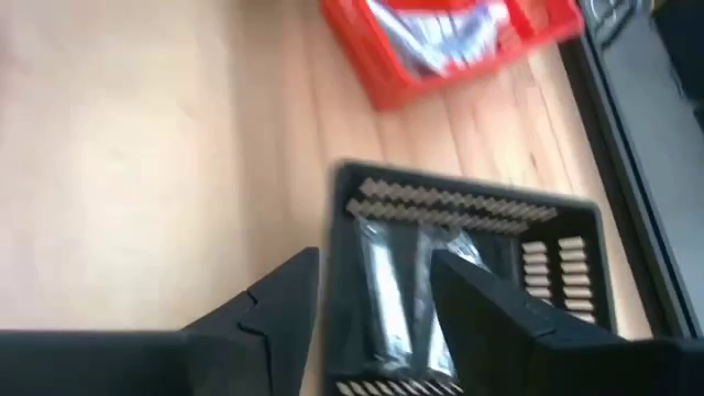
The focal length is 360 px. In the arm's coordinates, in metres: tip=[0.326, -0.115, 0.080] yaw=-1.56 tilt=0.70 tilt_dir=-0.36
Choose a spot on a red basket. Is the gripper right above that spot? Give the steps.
Red basket: at (546, 20)
Going straight down, the gripper lands at: (320, 280)
Gap right in the image ≈ 0.150 m
Gap up in the image ≈ 0.179 m
Image right, in the arm's axes = (cos(yaw), sin(yaw)) = (cos(-1.56), sin(-1.56)) = (0.011, -1.000)
Image up, in the arm's axes = (-sin(yaw), cos(yaw)) = (1.000, 0.011)
Move = gap right × image right + gap up × image up = 0.150 × (0.011, -1.000) + 0.179 × (1.000, 0.011) = (0.181, -0.148) m
Goal = tip + move = (0.326, -0.115) + (0.181, -0.148) = (0.507, -0.263) m
Length of the move = √(0.181² + (-0.148)²) = 0.234 m
Lined up (within 0.02 m)? 0.234 ≥ 0.02, so no
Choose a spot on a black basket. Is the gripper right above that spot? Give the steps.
Black basket: at (534, 230)
Going straight down, the gripper lands at: (320, 280)
Gap right in the image ≈ 0.125 m
Gap up in the image ≈ 0.031 m
Image right, in the arm's axes = (cos(yaw), sin(yaw)) = (cos(-1.56), sin(-1.56)) = (0.011, -1.000)
Image up, in the arm's axes = (-sin(yaw), cos(yaw)) = (1.000, 0.011)
Move = gap right × image right + gap up × image up = 0.125 × (0.011, -1.000) + 0.031 × (1.000, 0.011) = (0.032, -0.125) m
Goal = tip + move = (0.326, -0.115) + (0.032, -0.125) = (0.358, -0.240) m
Length of the move = √(0.032² + (-0.125)²) = 0.129 m
Lined up (within 0.02 m)? 0.129 ≥ 0.02, so no
